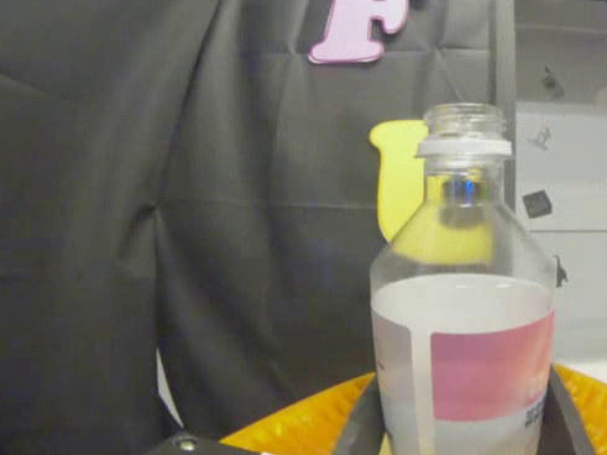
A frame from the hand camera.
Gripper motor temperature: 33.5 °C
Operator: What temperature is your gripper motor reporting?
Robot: 33.5 °C
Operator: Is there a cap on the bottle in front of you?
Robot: No, the bottle's mouth is open with no cap on it.
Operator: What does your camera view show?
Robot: It shows an open clear bottle with a pink and white label between dark gripper fingers, in front of a dark sheet decorated with a pink letter and a yellow shape.
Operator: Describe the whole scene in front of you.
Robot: A clear plastic bottle with a pink and white label stands open in the foreground, between the dark fingers of a gripper, with something orange behind it near the bottom. Behind it hangs a wrinkled dark sheet with a pink letter F and a yellow shape on it. To the right is a pale surface with a few small dark shapes on it.
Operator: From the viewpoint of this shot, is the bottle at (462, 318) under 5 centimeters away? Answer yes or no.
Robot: No
